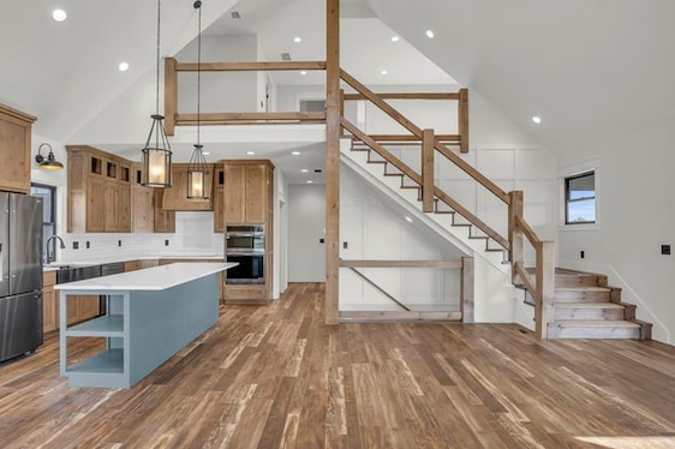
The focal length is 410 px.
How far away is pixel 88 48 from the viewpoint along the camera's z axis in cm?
474

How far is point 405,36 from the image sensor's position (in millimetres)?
6990

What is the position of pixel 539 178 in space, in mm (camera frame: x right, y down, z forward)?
(3470, -791, 7102)

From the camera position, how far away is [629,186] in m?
5.32

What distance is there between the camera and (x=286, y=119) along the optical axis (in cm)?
583

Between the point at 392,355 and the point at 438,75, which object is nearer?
the point at 392,355

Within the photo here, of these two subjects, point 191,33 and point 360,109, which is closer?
point 191,33

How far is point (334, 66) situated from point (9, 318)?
4.83m

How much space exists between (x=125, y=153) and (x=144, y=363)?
14.3ft

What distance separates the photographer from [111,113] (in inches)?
230

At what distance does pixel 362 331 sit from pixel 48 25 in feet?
16.1

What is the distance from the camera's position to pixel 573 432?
2.60 metres

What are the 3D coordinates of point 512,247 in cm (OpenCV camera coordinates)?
(240, 32, 565)

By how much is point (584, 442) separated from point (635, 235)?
371cm

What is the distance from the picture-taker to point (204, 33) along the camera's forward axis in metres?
7.50

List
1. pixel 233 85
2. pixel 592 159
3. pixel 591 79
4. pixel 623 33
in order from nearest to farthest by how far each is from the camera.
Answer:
pixel 623 33
pixel 591 79
pixel 592 159
pixel 233 85

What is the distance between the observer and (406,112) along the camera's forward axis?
26.8ft

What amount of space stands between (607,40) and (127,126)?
6142mm

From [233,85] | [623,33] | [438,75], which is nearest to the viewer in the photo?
[623,33]

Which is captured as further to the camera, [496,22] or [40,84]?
[496,22]

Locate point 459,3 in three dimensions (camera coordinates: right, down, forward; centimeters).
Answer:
(166, -303, 566)

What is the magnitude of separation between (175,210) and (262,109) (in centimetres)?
255

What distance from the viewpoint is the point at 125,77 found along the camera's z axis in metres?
5.62
